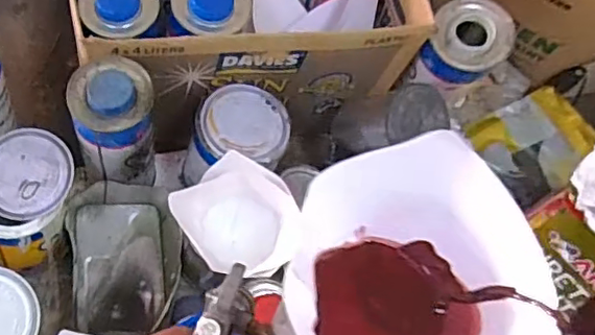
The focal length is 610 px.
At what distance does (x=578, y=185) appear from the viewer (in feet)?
1.897

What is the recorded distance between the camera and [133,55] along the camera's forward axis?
1.962 feet

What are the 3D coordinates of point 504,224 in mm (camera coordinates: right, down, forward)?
(85, 25, 298)

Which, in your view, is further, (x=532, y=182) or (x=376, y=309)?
(x=532, y=182)

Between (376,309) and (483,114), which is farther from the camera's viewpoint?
(483,114)

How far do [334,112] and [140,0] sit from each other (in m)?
0.288

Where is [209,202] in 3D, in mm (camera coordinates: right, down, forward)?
(-96, 37, 640)

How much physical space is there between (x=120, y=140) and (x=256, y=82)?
19.5 centimetres

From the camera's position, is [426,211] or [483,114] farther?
[483,114]

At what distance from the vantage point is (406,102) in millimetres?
709

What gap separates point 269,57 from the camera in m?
0.670

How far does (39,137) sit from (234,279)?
1.092 ft

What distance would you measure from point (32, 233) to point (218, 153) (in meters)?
0.212

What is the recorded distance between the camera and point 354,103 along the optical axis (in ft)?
2.616

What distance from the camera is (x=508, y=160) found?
89.5cm

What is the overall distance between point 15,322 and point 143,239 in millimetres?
219

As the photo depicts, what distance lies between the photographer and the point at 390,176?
30.2 centimetres

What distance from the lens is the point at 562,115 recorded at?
93.4 centimetres

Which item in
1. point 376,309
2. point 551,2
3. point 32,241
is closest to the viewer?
point 376,309

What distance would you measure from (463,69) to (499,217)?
18.06 inches

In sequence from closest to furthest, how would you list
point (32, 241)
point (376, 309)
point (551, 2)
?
point (376, 309) → point (32, 241) → point (551, 2)

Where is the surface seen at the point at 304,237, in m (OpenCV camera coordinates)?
(0.000, 0.034, 0.302)

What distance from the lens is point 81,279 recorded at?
0.668 m
